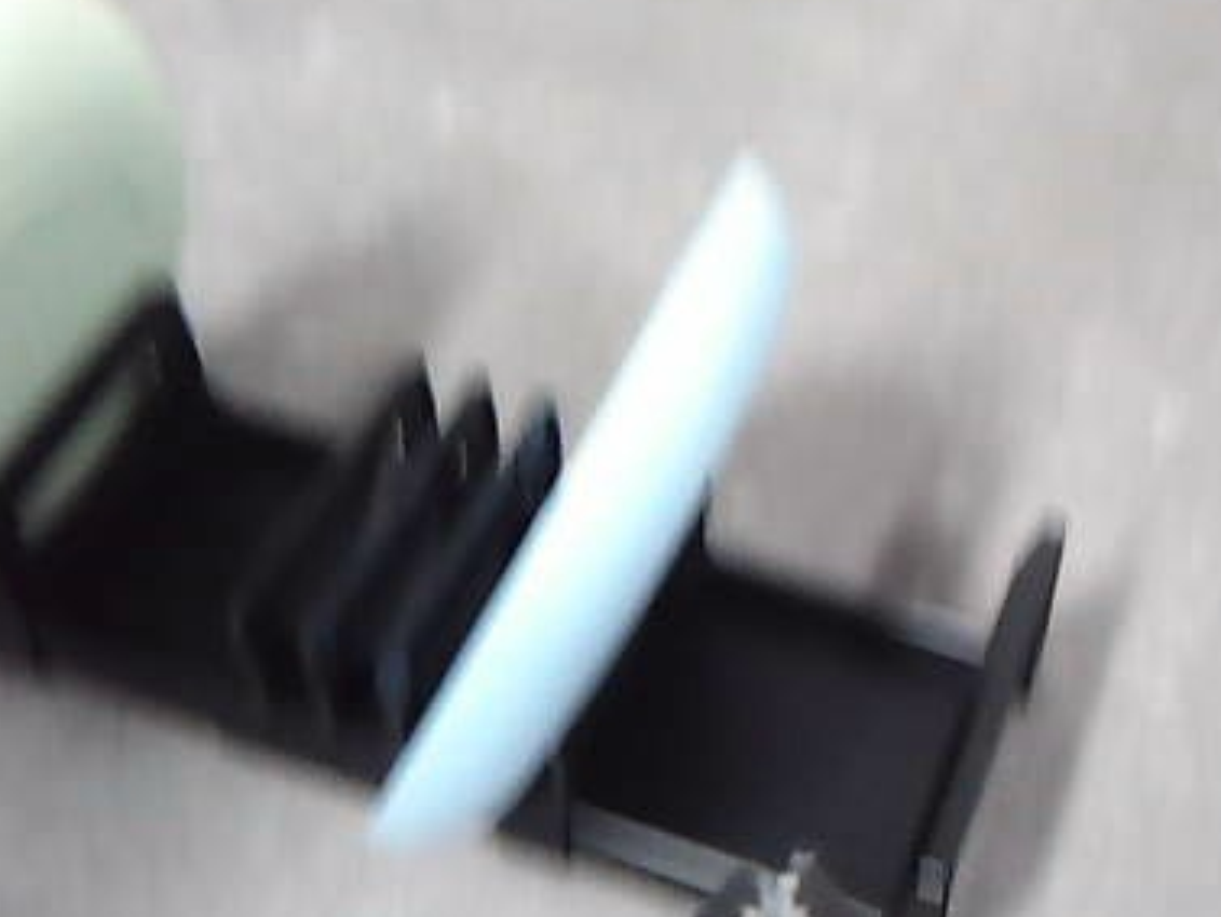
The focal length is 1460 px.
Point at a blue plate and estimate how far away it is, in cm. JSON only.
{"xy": [594, 542], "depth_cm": 29.7}
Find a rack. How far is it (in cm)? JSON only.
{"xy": [785, 672], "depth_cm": 47.5}
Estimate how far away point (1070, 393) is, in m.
0.545
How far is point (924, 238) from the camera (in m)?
0.591
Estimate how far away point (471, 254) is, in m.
0.593
